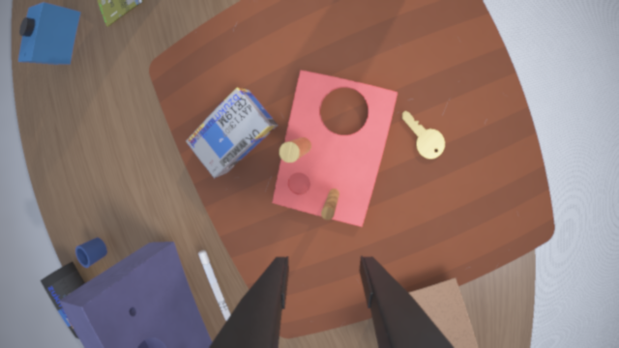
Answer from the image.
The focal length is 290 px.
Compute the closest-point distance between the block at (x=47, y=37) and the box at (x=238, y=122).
Approximately 248 mm
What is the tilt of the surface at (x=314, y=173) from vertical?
Approximately 89°
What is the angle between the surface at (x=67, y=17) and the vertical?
Approximately 0°
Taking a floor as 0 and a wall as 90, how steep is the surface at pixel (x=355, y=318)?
Approximately 1°
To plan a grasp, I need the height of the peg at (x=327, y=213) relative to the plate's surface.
Approximately 53 mm
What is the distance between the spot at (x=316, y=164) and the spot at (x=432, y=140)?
Approximately 100 mm
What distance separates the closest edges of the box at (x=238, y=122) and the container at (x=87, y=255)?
Approximately 220 mm
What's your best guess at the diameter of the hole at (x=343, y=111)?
Approximately 41 mm
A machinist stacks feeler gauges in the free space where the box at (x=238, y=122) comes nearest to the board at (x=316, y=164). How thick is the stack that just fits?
Approximately 10 mm
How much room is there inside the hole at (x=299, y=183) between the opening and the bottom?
Approximately 4 mm
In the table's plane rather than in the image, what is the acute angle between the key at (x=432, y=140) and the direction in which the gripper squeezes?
Approximately 29°
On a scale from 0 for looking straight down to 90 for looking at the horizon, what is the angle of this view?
Approximately 14°
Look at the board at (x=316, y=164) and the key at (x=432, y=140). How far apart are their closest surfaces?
Approximately 9 mm
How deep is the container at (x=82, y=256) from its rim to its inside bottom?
Approximately 31 mm
